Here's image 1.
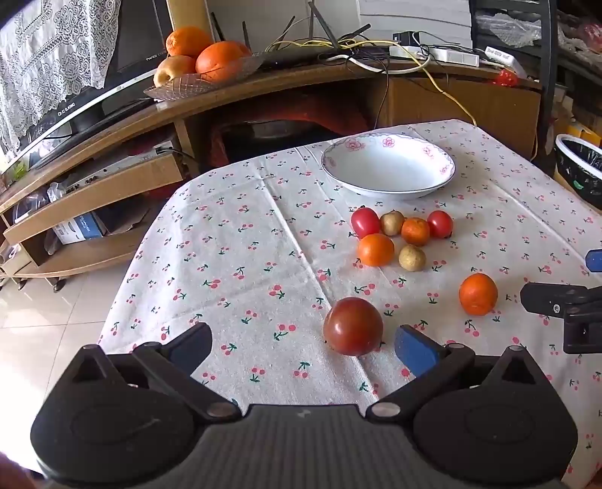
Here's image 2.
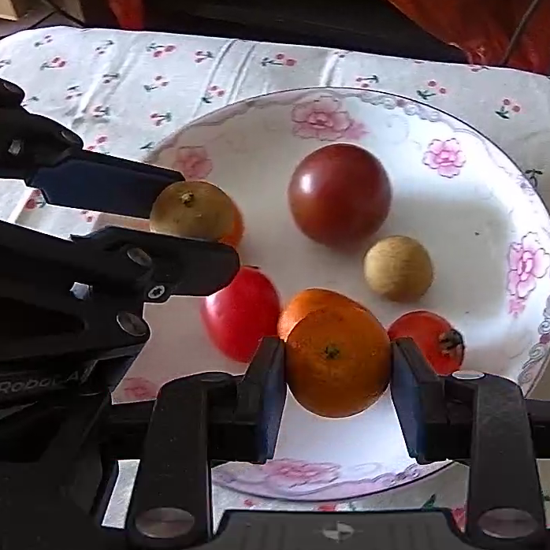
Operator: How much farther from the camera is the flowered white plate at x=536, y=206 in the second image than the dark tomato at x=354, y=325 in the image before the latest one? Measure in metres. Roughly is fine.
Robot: 0.04 m.
